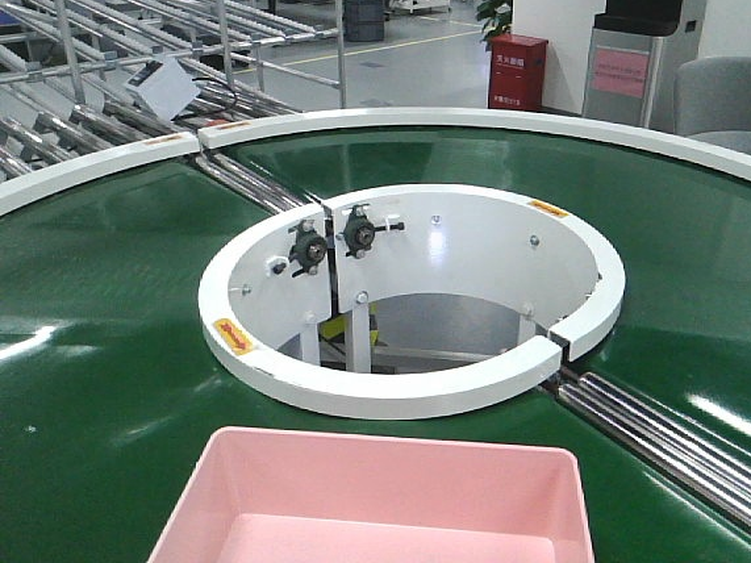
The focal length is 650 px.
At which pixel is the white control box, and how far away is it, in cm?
(163, 84), 191.3 cm
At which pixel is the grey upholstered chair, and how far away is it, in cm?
(746, 104), 218.3 cm
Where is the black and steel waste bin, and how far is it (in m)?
(633, 58), 3.182 m
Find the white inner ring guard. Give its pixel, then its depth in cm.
(538, 261), 119.1 cm
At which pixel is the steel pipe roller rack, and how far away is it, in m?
(72, 29), 2.029 m
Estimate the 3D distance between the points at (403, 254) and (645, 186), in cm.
54.3
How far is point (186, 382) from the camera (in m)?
0.820
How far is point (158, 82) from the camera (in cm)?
190.8
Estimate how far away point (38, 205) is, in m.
1.265
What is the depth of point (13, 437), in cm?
72.0
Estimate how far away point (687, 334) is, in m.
0.900
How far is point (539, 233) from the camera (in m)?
1.164
